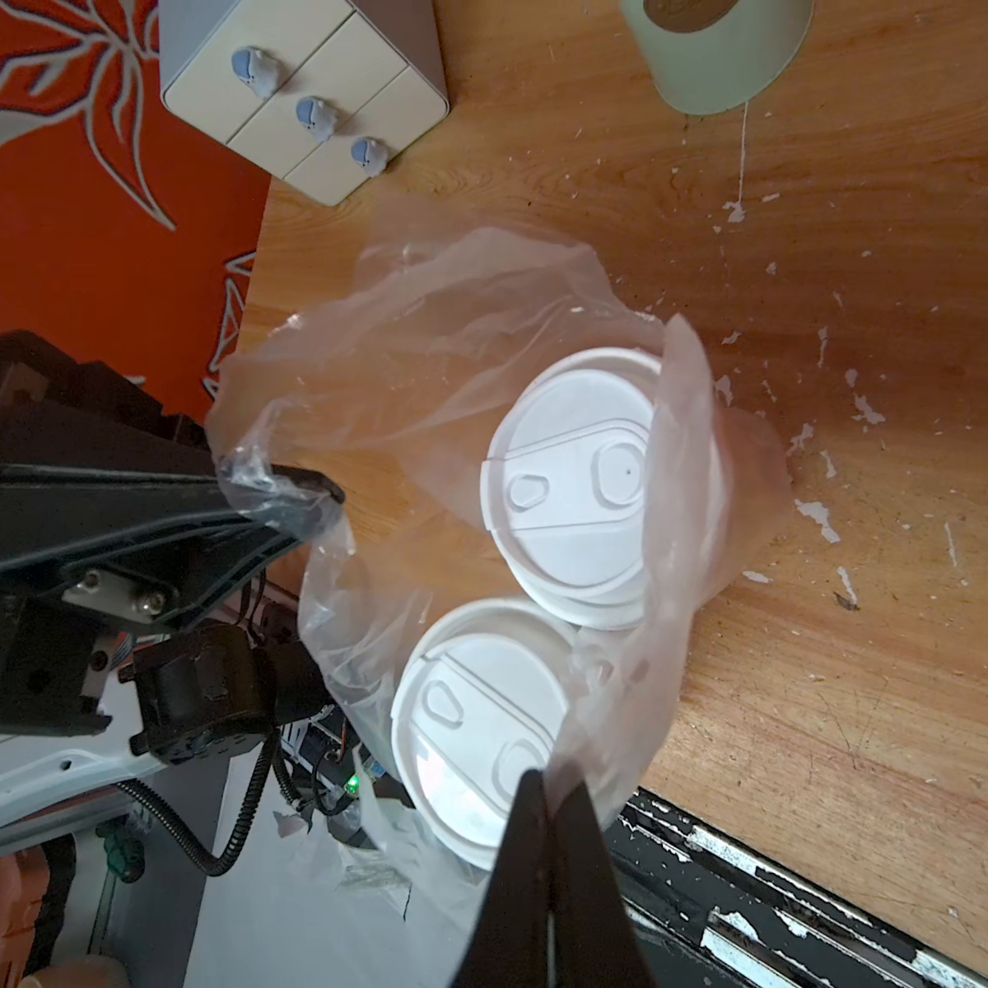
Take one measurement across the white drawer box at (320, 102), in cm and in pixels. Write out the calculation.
True size: about 22.5 cm
Edge pixels: (165, 102), (448, 102)
Apparent size = 448 - 165 = 283 px
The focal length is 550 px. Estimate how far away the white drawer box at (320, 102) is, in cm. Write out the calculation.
Depth = focal length * true size / apparent size = 550 * 22.5 / 283 = 43.7 cm
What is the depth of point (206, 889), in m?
0.568
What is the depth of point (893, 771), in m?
0.281
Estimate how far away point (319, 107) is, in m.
0.459
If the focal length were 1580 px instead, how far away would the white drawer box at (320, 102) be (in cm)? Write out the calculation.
Depth = focal length * true size / apparent size = 1580 * 22.5 / 283 = 125.6 cm
